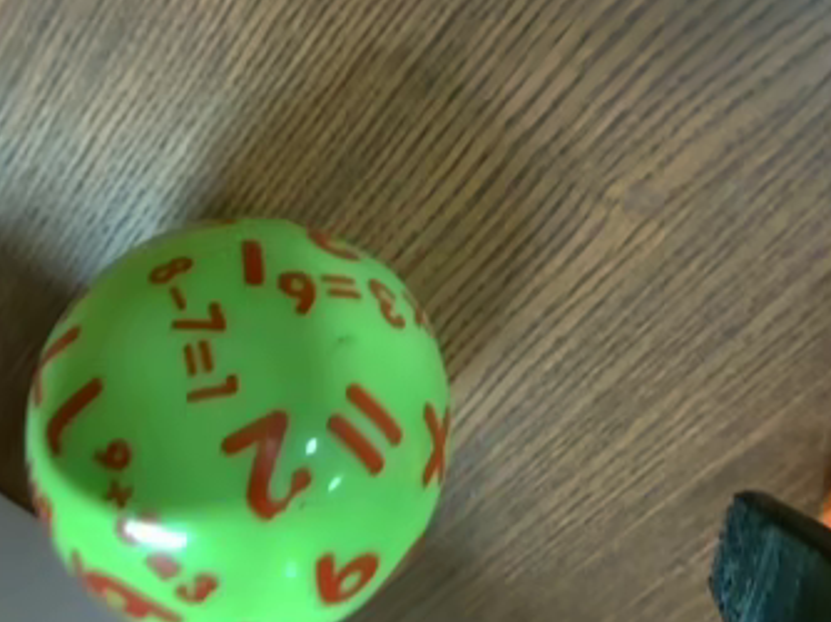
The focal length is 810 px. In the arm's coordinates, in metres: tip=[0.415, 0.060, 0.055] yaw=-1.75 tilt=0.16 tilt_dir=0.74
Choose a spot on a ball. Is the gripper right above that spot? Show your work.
Ball: at (237, 416)
Where the gripper would land: (344, 487)
Error right in the image ~ -0.013 m
Error up in the image ~ 0.010 m
Image right, in the arm's axes = (cos(yaw), sin(yaw)) = (cos(-1.75), sin(-1.75)) = (-0.178, -0.984)
Image up, in the arm's axes = (-sin(yaw), cos(yaw)) = (0.984, -0.178)
Move = error right * image right + error up * image up = -0.013 * (-0.178, -0.984) + 0.010 * (0.984, -0.178) = (0.012, 0.011) m
Target = tip + move = (0.415, 0.060) + (0.012, 0.011) = (0.427, 0.071) m
Length of the move = sqrt(0.012**2 + 0.011**2) = 0.016 m
Lined up (within 0.02 m)? 0.016 < 0.02, so yes
